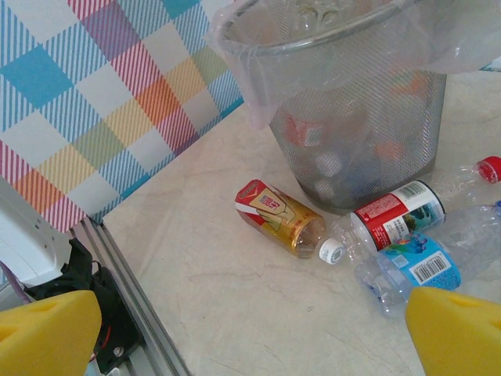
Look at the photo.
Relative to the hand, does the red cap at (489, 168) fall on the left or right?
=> Right.
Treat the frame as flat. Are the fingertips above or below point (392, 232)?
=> Below.
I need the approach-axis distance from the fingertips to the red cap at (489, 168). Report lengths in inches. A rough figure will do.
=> 11 in.
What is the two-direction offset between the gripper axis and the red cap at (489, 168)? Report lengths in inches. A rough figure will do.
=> 12 in right / 3 in down.
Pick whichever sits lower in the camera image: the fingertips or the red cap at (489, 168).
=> The fingertips.
